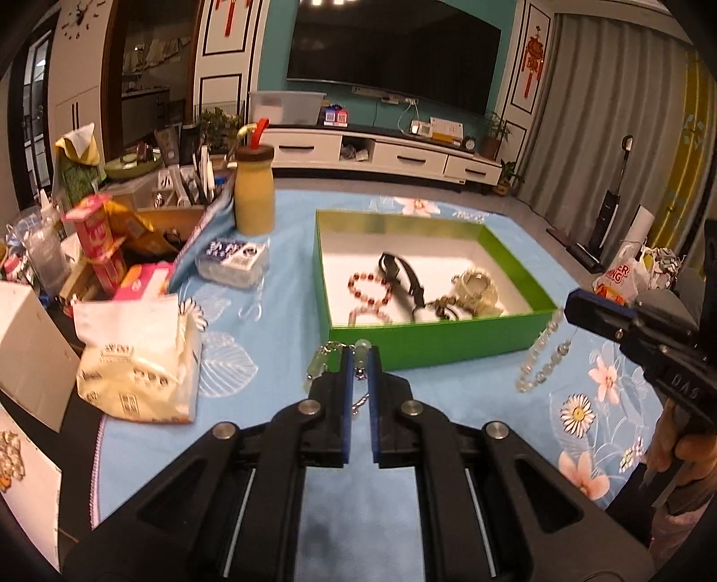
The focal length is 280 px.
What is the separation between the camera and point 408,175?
1.96m

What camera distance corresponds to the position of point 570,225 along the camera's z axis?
6.333 feet

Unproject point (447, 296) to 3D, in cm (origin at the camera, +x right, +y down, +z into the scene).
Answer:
(12.5, 1.7, 37.3)

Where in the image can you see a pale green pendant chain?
(321, 361)

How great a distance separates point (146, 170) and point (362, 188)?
1.64m

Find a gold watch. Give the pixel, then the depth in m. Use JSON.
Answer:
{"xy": [477, 284], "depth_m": 0.372}

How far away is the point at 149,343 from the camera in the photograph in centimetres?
17.6

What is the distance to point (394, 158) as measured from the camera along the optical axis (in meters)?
1.86

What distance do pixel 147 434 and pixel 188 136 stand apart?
0.45 metres

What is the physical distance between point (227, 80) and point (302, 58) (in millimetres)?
562

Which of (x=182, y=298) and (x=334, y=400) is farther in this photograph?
(x=182, y=298)

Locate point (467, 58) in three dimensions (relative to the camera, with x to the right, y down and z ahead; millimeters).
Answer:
(897, -1860, 1568)

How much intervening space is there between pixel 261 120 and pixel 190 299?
11.38 inches

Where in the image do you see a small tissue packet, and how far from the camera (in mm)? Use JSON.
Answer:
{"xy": [233, 262], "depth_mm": 312}

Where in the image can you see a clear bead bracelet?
(540, 356)

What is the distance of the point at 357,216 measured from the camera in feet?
1.22

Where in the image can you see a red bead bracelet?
[370,282]

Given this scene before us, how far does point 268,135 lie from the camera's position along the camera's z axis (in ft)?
5.03

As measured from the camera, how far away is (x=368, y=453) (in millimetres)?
199

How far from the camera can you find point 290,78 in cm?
151.5

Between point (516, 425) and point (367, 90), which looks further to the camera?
point (367, 90)

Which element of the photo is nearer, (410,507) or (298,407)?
(298,407)

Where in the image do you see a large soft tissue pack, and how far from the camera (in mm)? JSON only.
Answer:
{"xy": [139, 363], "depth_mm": 161}
